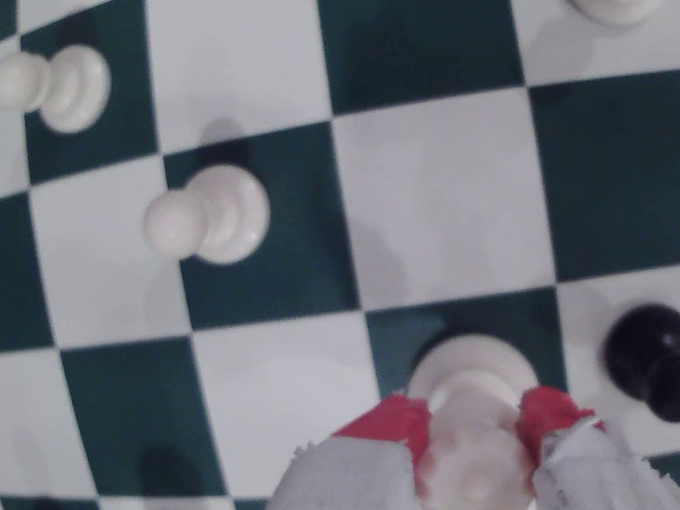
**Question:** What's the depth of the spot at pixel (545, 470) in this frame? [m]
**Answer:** 0.091

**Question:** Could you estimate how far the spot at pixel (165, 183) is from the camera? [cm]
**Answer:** 15.7

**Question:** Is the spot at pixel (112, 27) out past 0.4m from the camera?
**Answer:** No

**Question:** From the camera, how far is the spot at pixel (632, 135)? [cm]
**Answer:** 13.5

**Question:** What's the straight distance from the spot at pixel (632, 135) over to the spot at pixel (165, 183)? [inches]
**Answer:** 3.7

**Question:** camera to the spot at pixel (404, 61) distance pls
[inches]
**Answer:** 5.6

